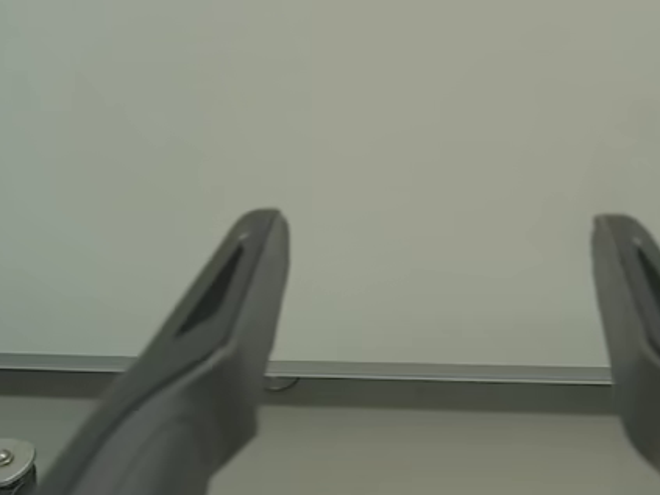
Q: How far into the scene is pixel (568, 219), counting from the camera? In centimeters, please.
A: 58.4 centimeters
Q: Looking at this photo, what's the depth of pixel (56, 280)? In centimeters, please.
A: 73.1 centimeters
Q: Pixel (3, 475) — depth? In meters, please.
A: 0.687 meters
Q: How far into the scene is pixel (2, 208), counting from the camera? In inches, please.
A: 27.4 inches
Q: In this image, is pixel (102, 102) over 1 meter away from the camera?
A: nope
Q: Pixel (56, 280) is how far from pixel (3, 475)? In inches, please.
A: 6.6 inches
